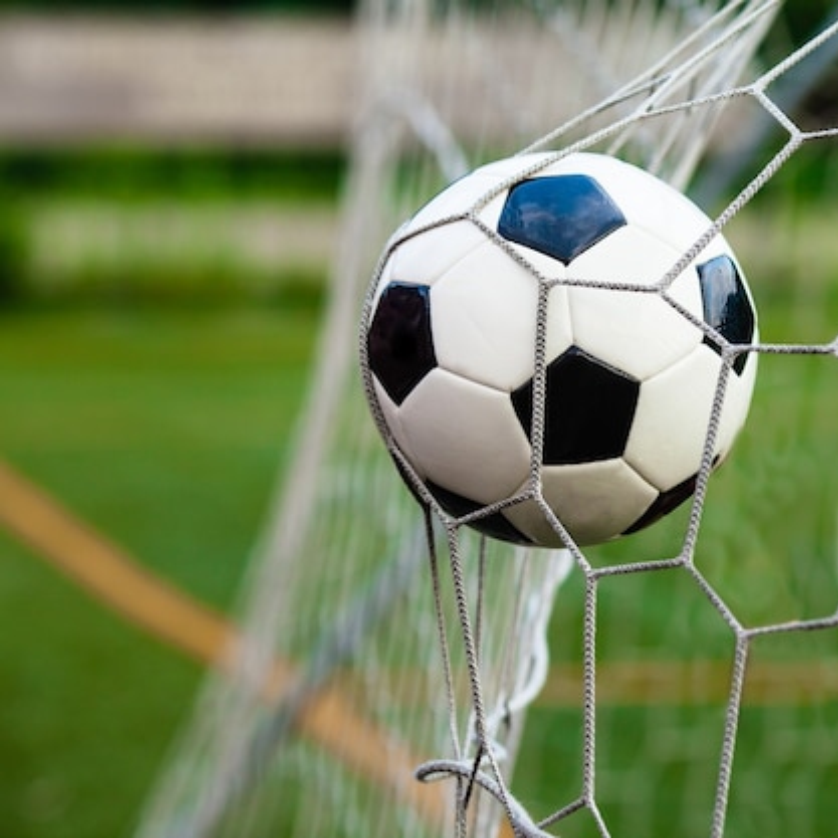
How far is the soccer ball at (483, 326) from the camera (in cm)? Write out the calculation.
Endpoints: (550, 154), (550, 548)
Real span: about 20.9 cm
Apparent span = 548 - 154 = 394 px
Focal length: about 4340 px
Distance from the camera = focal length * real span / apparent span = 4340 * 20.9 / 394 = 230.2 cm
